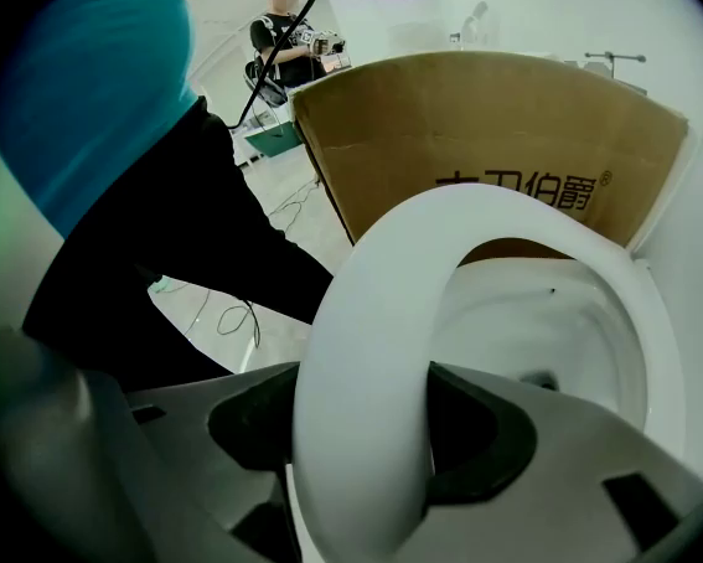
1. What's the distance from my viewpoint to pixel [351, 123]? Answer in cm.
approximately 25.4 cm
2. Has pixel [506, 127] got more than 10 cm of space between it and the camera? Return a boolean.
true
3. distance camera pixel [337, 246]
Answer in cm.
approximately 98.9 cm
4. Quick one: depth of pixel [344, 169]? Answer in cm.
approximately 33.3 cm
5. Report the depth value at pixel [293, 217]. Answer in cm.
approximately 132.5 cm
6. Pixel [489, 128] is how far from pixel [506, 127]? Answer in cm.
approximately 2.9 cm
